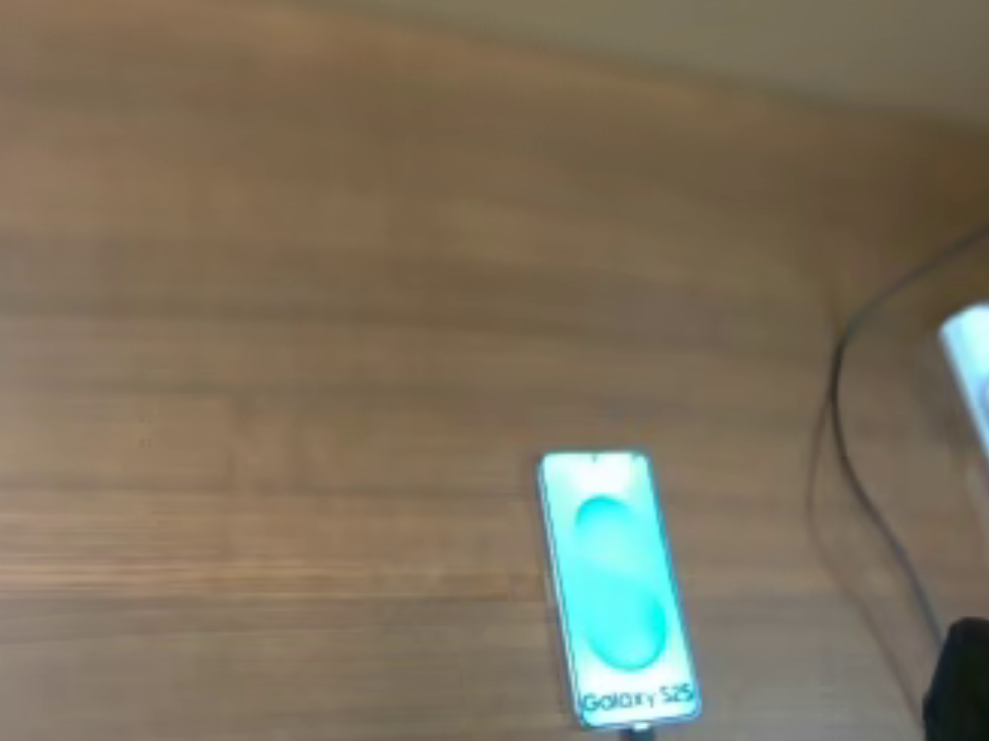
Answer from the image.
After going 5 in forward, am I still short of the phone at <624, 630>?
Yep
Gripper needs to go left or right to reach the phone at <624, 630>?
Right
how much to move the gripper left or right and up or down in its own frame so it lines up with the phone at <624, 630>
3.3 in right; 11.7 in down
